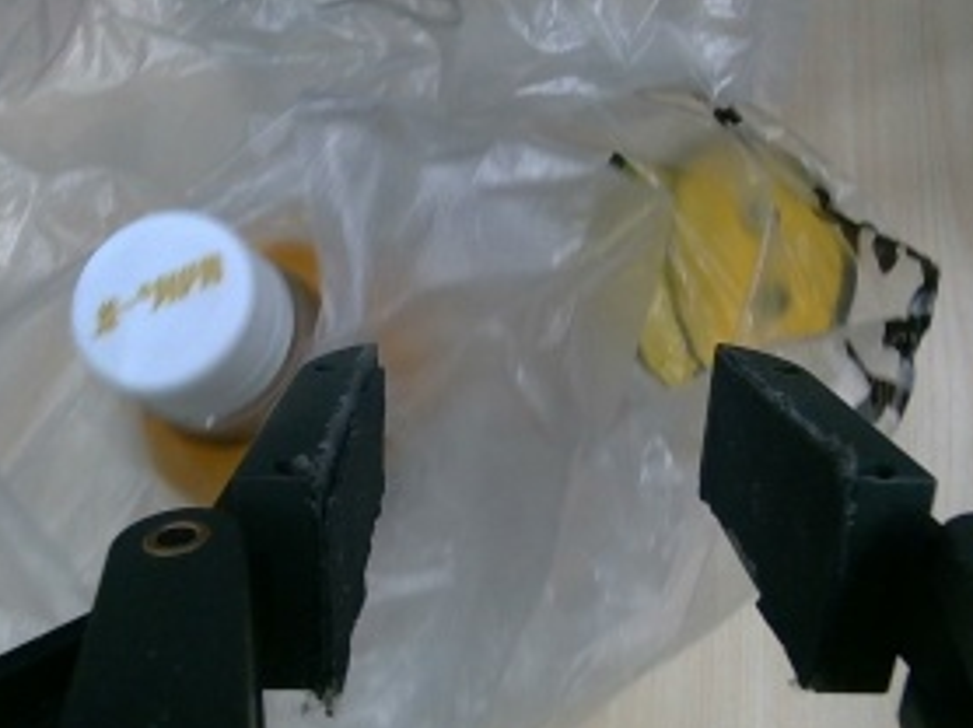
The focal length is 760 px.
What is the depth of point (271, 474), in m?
0.071
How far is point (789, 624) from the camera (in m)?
0.081
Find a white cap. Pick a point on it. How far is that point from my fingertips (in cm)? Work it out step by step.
Where the fingertips would meet: pixel (544, 407), depth ~ 11.4 cm
White cap: pixel (183, 302), depth ~ 11.2 cm
Forward = object depth - fingertip depth = 11.2 - 11.4 = -0.2 cm
Right of the fingertips ~ -5.3 cm
Down from the fingertips ~ -1.6 cm
Total distance = sqrt(forward**2 + right**2 + down**2) = sqrt((-0.2)**2 + (-5.3)**2 + (-1.6)**2) = 5.5 cm
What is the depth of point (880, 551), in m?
0.072
